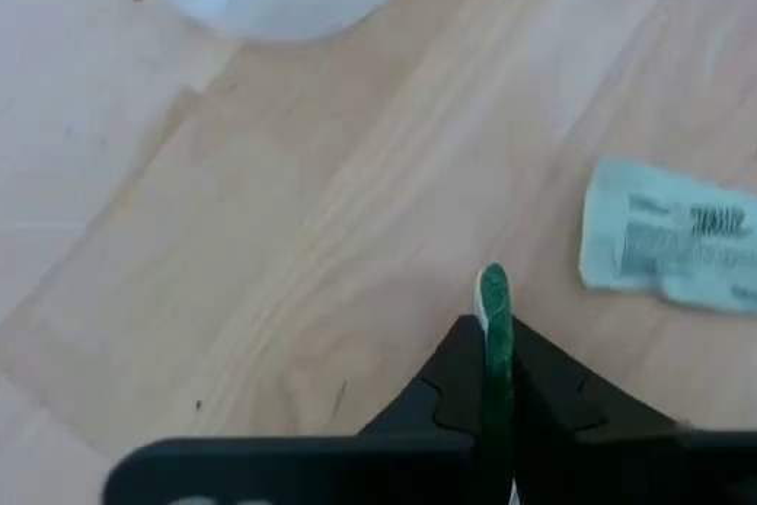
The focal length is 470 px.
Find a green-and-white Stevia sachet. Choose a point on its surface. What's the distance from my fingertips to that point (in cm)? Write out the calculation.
Where the fingertips would meet: at (482, 330), depth ≈ 11.0 cm
Green-and-white Stevia sachet: at (692, 242), depth ≈ 12.2 cm
Ahead = object depth - fingertip depth = 12.2 - 11.0 = 1.2 cm
Right of the fingertips ≈ 5.6 cm
Down from the fingertips ≈ -2.1 cm
Straight-line distance = √(ahead² + right² + down²) = √(1.2² + 5.6² + (-2.1)²) = 6.1 cm
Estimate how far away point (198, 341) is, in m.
0.125
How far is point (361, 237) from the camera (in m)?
0.127
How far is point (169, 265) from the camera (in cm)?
12.8
